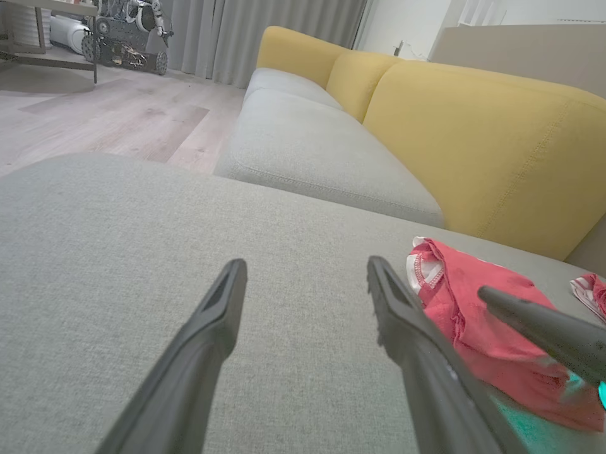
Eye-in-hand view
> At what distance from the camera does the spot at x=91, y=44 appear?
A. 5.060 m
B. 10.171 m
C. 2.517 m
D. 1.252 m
C.
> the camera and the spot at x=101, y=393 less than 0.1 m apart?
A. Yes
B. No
B.
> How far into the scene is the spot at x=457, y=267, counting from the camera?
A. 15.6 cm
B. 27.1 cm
B.
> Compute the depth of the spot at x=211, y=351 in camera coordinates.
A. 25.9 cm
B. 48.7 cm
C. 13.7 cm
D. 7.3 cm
D.
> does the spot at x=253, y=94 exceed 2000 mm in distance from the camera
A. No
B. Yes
A.
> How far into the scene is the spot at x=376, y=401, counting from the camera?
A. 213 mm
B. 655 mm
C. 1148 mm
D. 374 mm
A.
